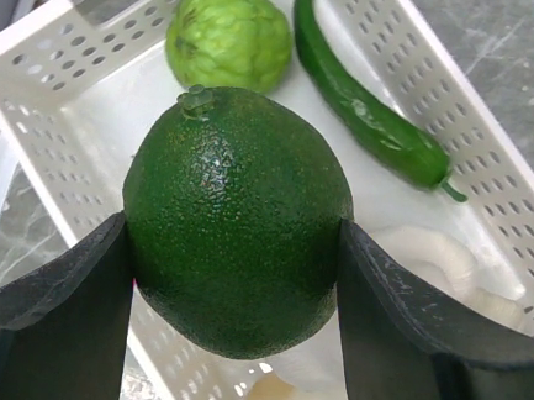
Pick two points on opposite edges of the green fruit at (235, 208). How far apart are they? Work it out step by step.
Actual span ≈ 6.7 cm
Endpoints: (210, 350), (257, 94)
Apparent span = √((257 - 210)² + (350 - 94)²) = 260 px
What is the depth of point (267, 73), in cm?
30.0
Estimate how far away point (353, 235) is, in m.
0.128
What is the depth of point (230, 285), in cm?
12.4
